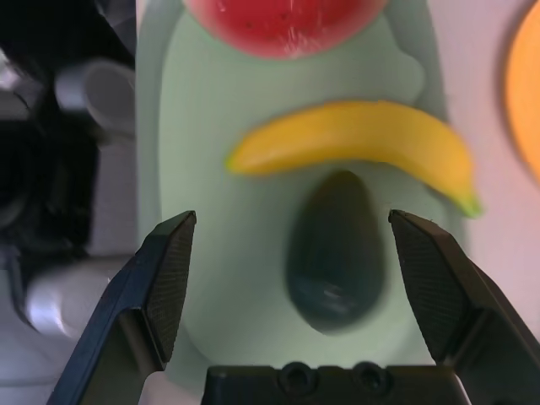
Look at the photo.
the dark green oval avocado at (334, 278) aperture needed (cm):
6
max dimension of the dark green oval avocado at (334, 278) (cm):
10
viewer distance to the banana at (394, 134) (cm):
19
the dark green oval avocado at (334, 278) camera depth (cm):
21
